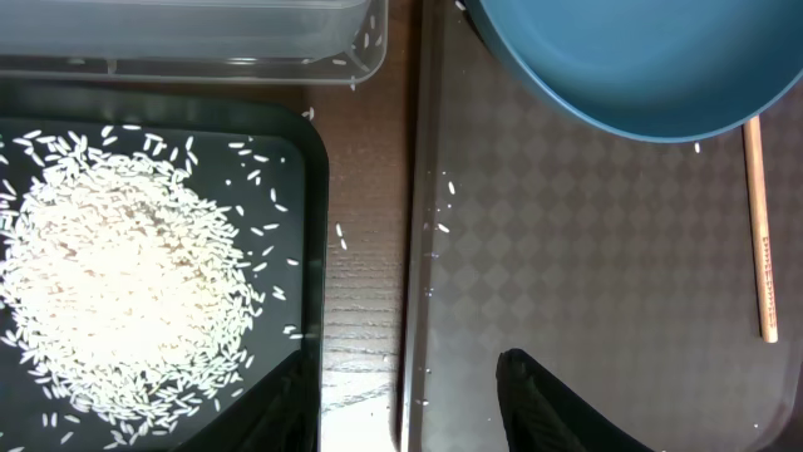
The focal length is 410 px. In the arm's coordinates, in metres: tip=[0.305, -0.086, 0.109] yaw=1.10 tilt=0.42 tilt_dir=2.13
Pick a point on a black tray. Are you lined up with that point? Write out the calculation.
Black tray: pixel (57, 108)
Spot straight below the gripper: (350, 268)
Error right in the image ≈ -0.126 m
Error up in the image ≈ 0.074 m
Image right, in the arm's axes = (cos(yaw), sin(yaw)) = (cos(1.10), sin(1.10)) = (0.454, 0.891)
Image up, in the arm's axes = (-sin(yaw), cos(yaw)) = (-0.891, 0.454)
Move = error right * image right + error up * image up = -0.126 * (0.454, 0.891) + 0.074 * (-0.891, 0.454) = (-0.123, -0.079) m
Goal = tip + move = (0.305, -0.086) + (-0.123, -0.079) = (0.182, -0.165) m
Distance to move = sqrt((-0.123)^2 + (-0.079)^2) = 0.146 m
Lined up (within 0.02 m)? 0.146 >= 0.02, so no
